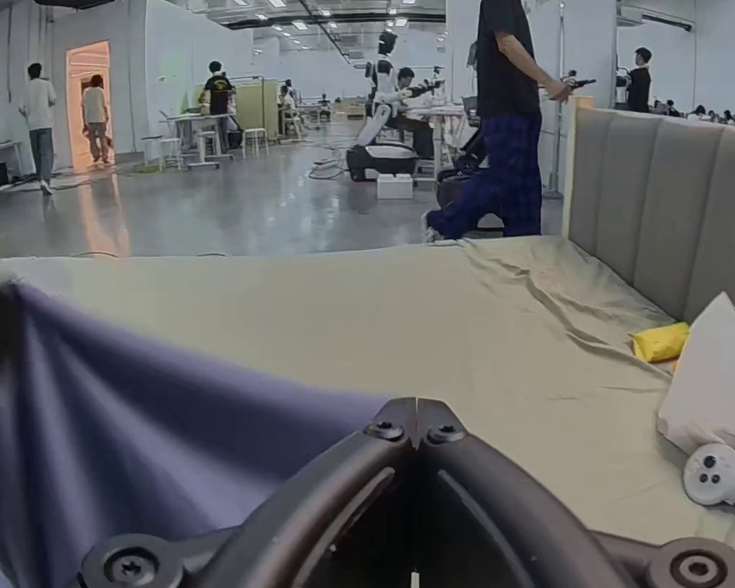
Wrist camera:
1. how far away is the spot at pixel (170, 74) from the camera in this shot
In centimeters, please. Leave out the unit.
565.7
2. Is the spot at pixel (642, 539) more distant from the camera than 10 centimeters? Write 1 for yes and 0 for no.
1
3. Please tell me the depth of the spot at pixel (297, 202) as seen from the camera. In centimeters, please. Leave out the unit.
348.3
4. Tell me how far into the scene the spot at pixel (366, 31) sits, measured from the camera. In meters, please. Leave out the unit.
5.817
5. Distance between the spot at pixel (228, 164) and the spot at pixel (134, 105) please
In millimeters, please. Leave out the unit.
2308
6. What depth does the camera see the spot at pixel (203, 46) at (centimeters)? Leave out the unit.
589.4
